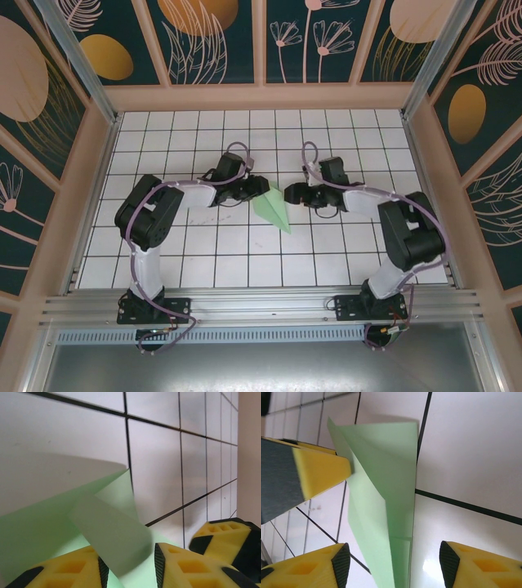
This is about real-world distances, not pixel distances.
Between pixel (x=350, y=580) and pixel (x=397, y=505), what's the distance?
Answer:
0.121 metres.
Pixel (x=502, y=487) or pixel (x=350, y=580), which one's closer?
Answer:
Pixel (x=502, y=487).
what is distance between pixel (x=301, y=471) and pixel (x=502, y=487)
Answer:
0.128 metres.
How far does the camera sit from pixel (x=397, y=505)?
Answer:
0.153 metres.
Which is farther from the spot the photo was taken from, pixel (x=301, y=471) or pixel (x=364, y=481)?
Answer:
Pixel (x=364, y=481).
